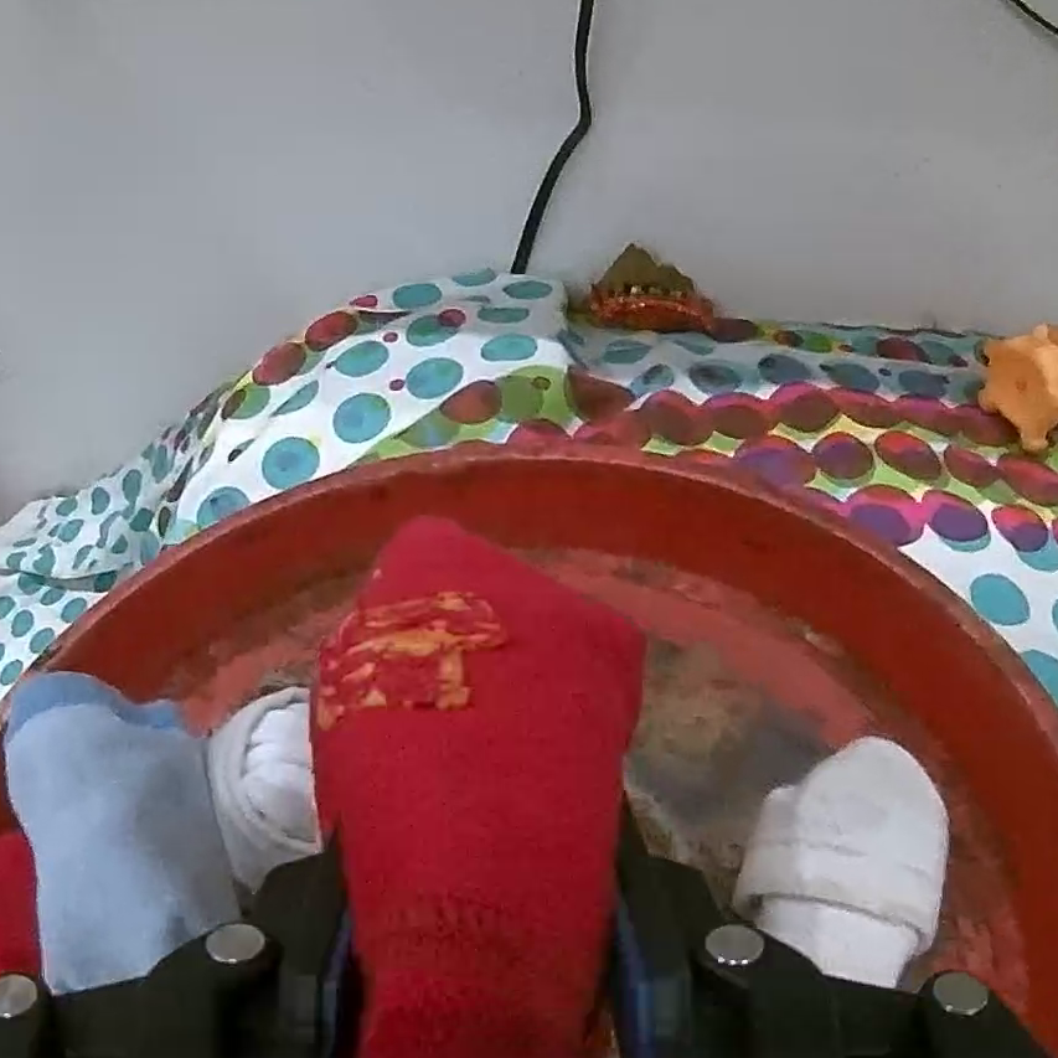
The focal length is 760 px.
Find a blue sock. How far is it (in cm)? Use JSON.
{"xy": [106, 777], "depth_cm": 14.7}
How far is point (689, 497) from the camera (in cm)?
23.5
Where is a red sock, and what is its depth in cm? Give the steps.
Location: (478, 698)
Edges: (343, 852), (611, 877)
Span in pixels = √((611 - 343)² + (877 - 852)²) = 269 px
Physical span ≈ 3.3 cm
Distance = focal length · physical span / span in pixels = 760 · 3.3 / 269 = 9.3 cm
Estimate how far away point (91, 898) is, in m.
0.126
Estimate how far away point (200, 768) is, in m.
0.175
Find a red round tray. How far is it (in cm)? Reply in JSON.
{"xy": [794, 636], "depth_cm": 22.9}
